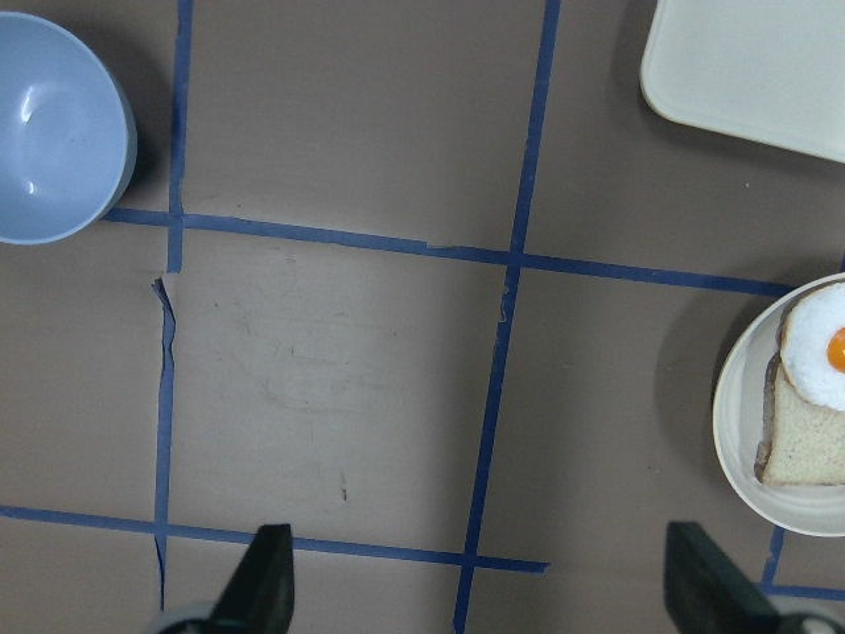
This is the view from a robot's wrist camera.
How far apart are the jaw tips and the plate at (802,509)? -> The plate at (802,509) is 412 millimetres away.
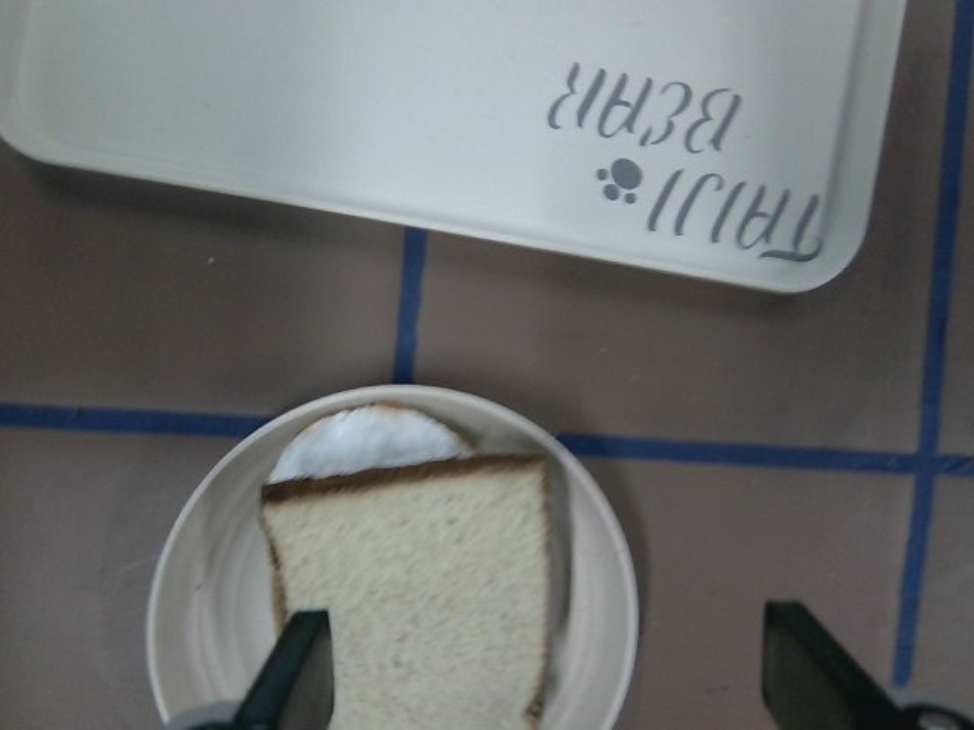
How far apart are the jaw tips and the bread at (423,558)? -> The bread at (423,558) is 124 millimetres away.
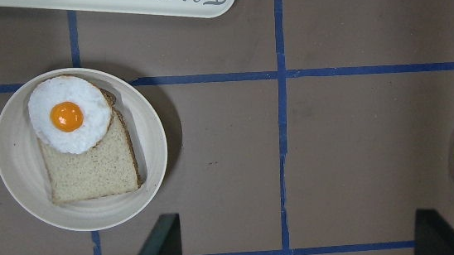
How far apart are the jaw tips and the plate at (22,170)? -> The plate at (22,170) is 436 millimetres away.
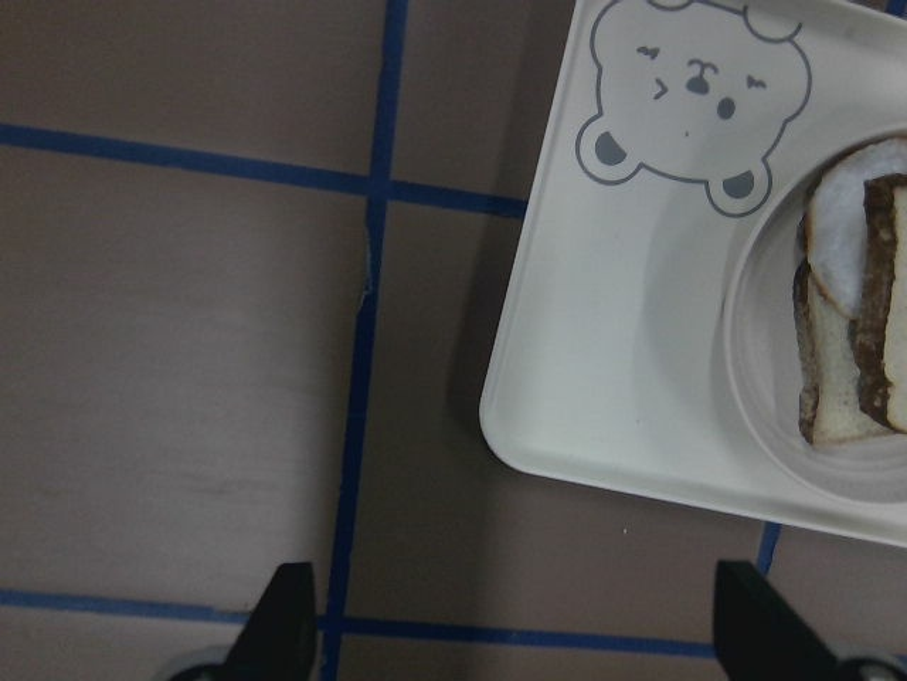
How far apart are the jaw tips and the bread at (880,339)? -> The bread at (880,339) is 246 millimetres away.
